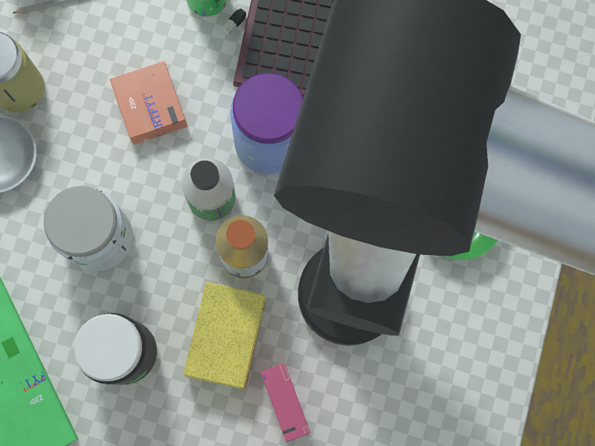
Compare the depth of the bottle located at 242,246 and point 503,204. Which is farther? It's the bottle located at 242,246.
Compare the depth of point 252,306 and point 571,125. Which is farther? It's point 252,306.
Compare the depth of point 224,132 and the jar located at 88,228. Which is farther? It's point 224,132.
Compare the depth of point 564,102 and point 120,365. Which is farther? It's point 564,102.
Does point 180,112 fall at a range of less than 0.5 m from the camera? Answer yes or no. No
